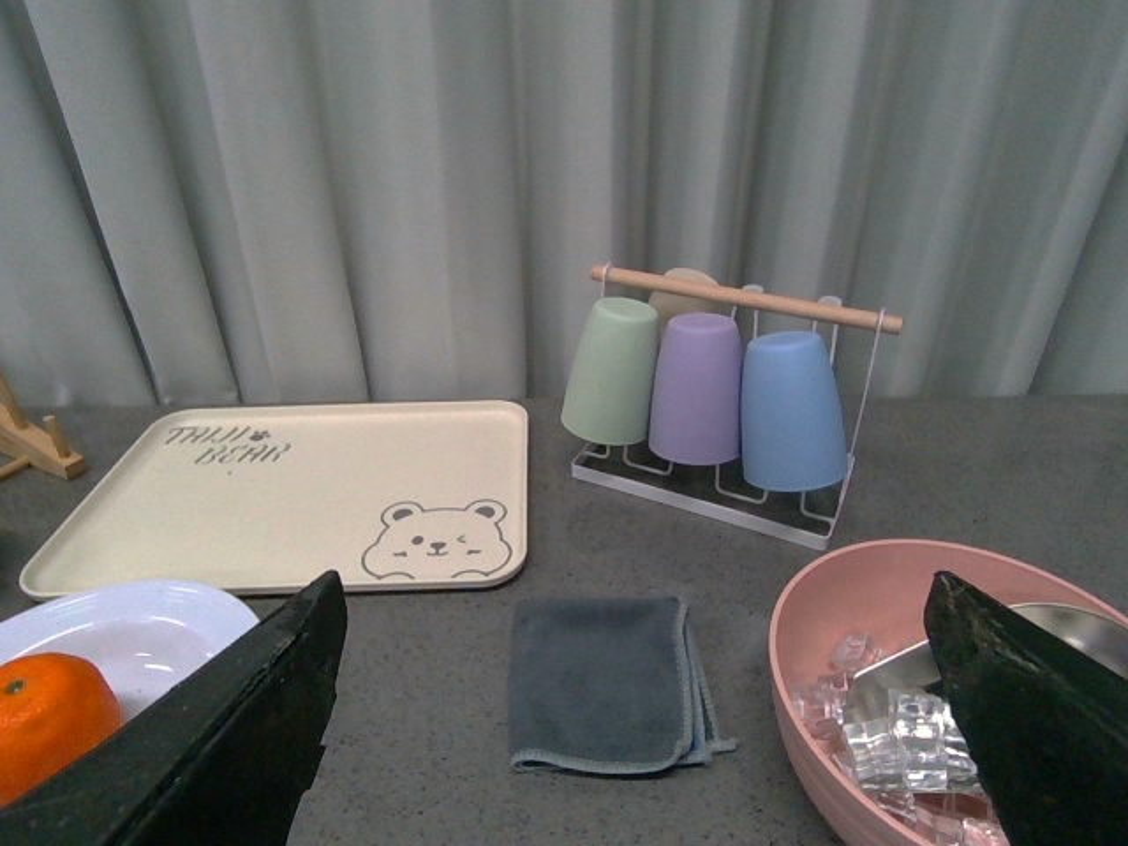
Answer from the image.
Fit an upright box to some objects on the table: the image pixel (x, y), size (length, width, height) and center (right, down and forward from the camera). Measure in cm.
- dark gray cloth: [598, 686]; [12.5, 12.1, 1.6]; [2.8, 16.1, 44.0] cm

